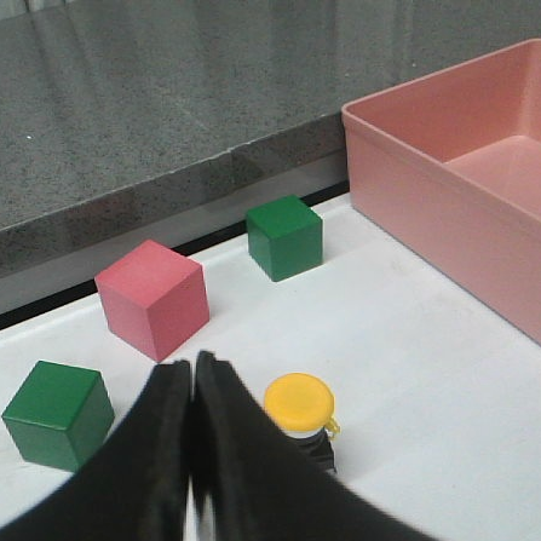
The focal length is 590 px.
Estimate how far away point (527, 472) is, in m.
0.351
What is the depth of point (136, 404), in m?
0.101
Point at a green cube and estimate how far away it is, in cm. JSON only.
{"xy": [59, 416], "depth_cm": 37.3}
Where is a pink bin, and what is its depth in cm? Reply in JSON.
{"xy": [462, 151], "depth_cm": 61.4}
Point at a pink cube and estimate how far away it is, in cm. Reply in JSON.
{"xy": [154, 289], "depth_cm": 44.0}
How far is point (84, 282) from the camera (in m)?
0.538
